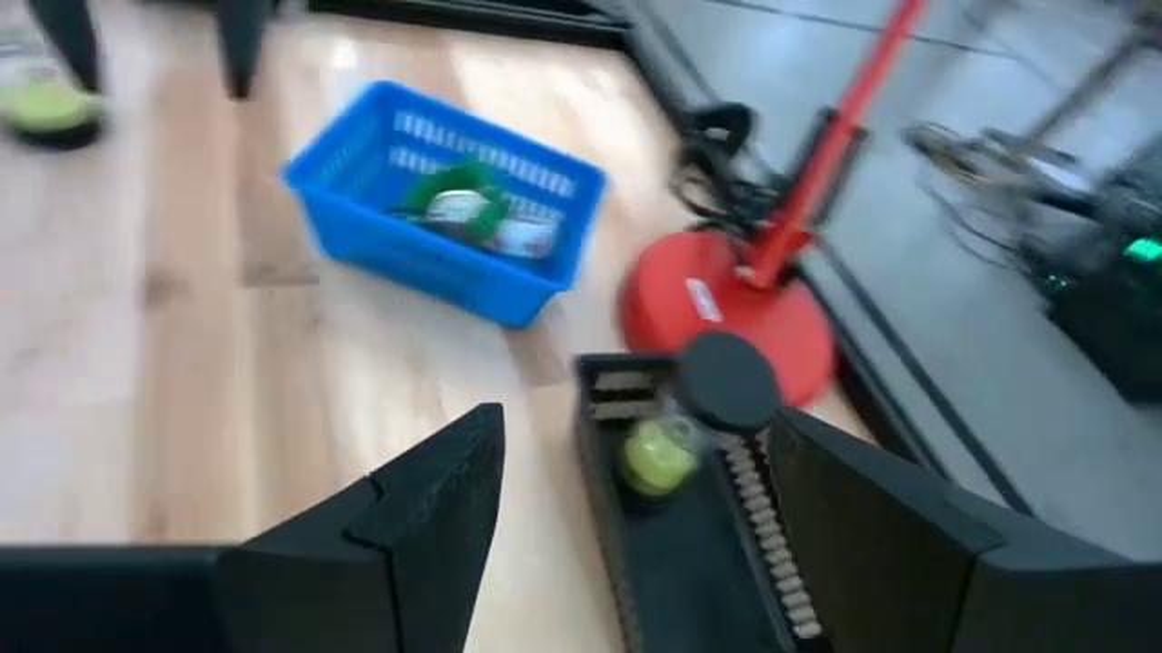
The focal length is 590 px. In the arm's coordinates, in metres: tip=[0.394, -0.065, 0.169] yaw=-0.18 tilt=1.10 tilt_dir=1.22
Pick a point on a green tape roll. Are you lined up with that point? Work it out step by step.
Green tape roll: pixel (454, 187)
Where the gripper would land if lowered vertically: (471, 651)
Gap right in the picture ≈ -0.046 m
Gap up in the picture ≈ 0.246 m
Picture right, in the arm's axes = (cos(yaw), sin(yaw)) = (cos(-0.18), sin(-0.18)) = (0.984, -0.179)
Picture up, in the arm's axes = (-sin(yaw), cos(yaw)) = (0.179, 0.984)
Move = gap right × picture right + gap up × picture up = -0.046 × (0.984, -0.179) + 0.246 × (0.179, 0.984) = (-0.001, 0.250) m
Goal = tip + move = (0.394, -0.065) + (-0.001, 0.250) = (0.393, 0.185) m
Length of the move = √((-0.001)² + 0.250²) = 0.250 m
Lined up (within 0.02 m)? 0.250 ≥ 0.02, so no
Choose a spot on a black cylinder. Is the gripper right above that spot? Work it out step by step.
Black cylinder: pixel (728, 378)
Where the gripper would land if lowered vertically: (471, 651)
Gap right in the picture ≈ 0.077 m
Gap up in the picture ≈ 0.083 m
Picture right, in the arm's axes = (cos(yaw), sin(yaw)) = (cos(-0.18), sin(-0.18)) = (0.984, -0.179)
Picture up, in the arm's axes = (-sin(yaw), cos(yaw)) = (0.179, 0.984)
Move = gap right × picture right + gap up × picture up = 0.077 × (0.984, -0.179) + 0.083 × (0.179, 0.984) = (0.091, 0.068) m
Goal = tip + move = (0.394, -0.065) + (0.091, 0.068) = (0.485, 0.003) m
Length of the move = √(0.091² + 0.068²) = 0.114 m
Lined up (within 0.02 m)? 0.114 ≥ 0.02, so no
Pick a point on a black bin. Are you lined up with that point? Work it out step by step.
Black bin: pixel (681, 543)
Where the gripper would land if lowered vertically: (471, 651)
Gap right in the picture ≈ 0.101 m
Gap up in the picture ≈ 0.056 m
Picture right, in the arm's axes = (cos(yaw), sin(yaw)) = (cos(-0.18), sin(-0.18)) = (0.984, -0.179)
Picture up, in the arm's axes = (-sin(yaw), cos(yaw)) = (0.179, 0.984)
Move = gap right × picture right + gap up × picture up = 0.101 × (0.984, -0.179) + 0.056 × (0.179, 0.984) = (0.109, 0.037) m
Goal = tip + move = (0.394, -0.065) + (0.109, 0.037) = (0.503, -0.028) m
Length of the move = √(0.109² + 0.037²) = 0.115 m
Lined up (within 0.02 m)? 0.115 ≥ 0.02, so no
